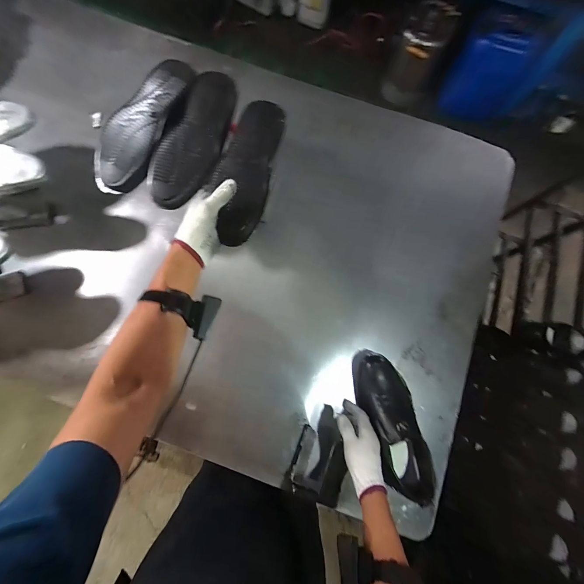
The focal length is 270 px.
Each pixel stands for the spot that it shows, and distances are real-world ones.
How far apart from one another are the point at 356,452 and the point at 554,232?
1.034 m

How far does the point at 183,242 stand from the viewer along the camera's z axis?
1.412 ft

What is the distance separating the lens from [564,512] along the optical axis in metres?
0.716

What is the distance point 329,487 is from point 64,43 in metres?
1.353

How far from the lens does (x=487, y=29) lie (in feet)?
3.974

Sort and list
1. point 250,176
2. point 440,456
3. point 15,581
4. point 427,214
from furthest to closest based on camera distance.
point 427,214
point 440,456
point 250,176
point 15,581

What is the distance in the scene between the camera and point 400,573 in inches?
32.14

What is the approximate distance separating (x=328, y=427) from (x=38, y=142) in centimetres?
107.5

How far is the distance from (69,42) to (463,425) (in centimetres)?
180.1

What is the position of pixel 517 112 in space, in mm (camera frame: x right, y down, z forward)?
(1424, -1134, 1715)

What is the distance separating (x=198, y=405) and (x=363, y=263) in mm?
513

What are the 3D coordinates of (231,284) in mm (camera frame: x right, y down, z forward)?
(-154, -20, 698)

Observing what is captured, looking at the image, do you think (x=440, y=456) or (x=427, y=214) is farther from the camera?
(x=427, y=214)

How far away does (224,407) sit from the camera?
652 millimetres

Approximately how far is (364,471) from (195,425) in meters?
0.378

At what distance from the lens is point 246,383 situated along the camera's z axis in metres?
0.675

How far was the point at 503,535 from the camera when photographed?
789mm

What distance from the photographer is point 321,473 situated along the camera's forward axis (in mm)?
582

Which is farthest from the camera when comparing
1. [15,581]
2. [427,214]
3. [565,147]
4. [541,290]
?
[565,147]

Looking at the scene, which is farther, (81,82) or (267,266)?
(81,82)

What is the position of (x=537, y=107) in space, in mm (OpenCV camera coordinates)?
(1455, -1093, 1609)

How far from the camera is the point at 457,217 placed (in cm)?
70.9

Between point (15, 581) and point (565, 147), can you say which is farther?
point (565, 147)
